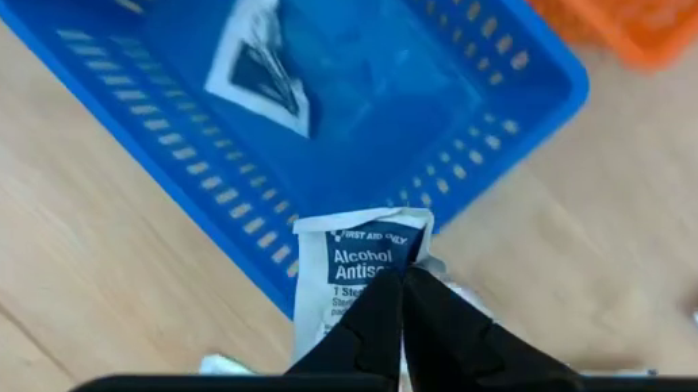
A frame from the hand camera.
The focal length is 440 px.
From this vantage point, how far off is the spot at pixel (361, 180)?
Approx. 7.3 in
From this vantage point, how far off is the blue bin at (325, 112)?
Approx. 7.2 in
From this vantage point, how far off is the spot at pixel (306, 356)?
Approx. 2.5 in
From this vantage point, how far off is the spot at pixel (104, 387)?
Approx. 1.4 in
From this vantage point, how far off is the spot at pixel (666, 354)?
Approx. 7.1 in
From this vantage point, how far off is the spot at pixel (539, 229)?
Approx. 7.1 in
